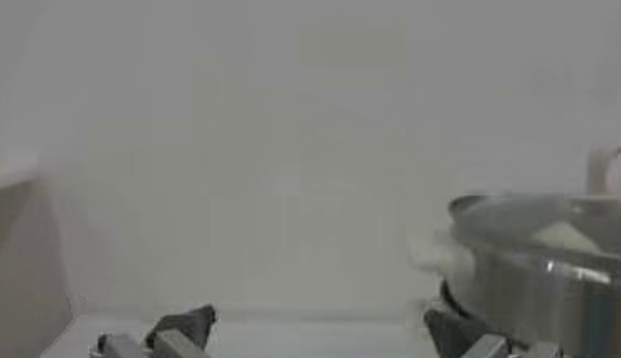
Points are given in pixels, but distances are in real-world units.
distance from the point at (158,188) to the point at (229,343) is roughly 0.235m
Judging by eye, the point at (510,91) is 0.741m from the camera.
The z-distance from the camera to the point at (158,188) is 0.758m.
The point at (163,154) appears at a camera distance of 0.752m.
